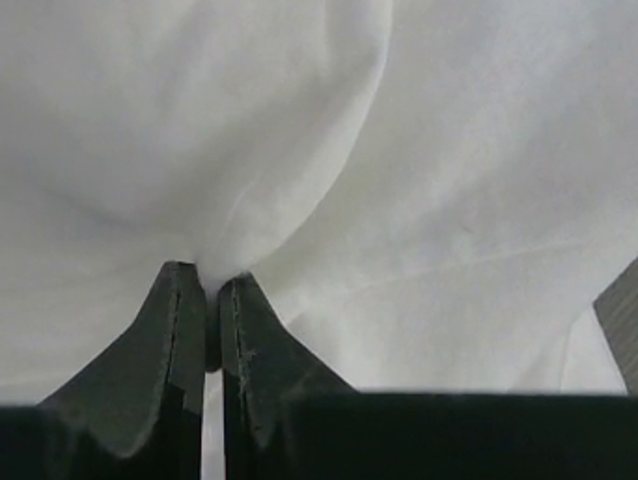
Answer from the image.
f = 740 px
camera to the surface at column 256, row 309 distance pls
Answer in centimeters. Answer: 11.4 centimeters
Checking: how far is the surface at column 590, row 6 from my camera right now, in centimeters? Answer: 14.6 centimeters
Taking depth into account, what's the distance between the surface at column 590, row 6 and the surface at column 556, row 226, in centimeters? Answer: 4.4 centimeters
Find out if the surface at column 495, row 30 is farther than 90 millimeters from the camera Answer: Yep
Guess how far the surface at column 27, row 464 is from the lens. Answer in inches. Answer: 1.3 inches
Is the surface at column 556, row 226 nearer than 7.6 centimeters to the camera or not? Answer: Nope
